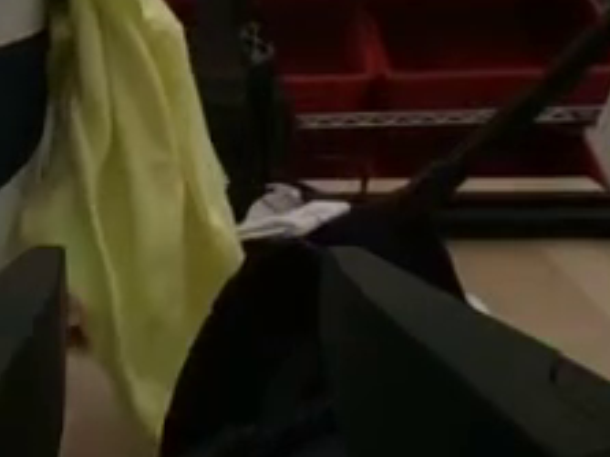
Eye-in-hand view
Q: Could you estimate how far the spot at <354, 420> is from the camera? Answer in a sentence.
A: The range from the camera to the spot at <354, 420> is 0.101 m.
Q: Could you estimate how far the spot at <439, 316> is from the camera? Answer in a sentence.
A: The range from the camera to the spot at <439, 316> is 0.090 m.
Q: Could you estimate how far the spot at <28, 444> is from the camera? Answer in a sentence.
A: The range from the camera to the spot at <28, 444> is 0.078 m.
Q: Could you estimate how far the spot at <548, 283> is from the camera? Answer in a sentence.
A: The range from the camera to the spot at <548, 283> is 0.710 m.
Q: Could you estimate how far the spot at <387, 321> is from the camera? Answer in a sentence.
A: The range from the camera to the spot at <387, 321> is 0.091 m.
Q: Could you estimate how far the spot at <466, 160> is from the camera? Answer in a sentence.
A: The range from the camera to the spot at <466, 160> is 0.786 m.
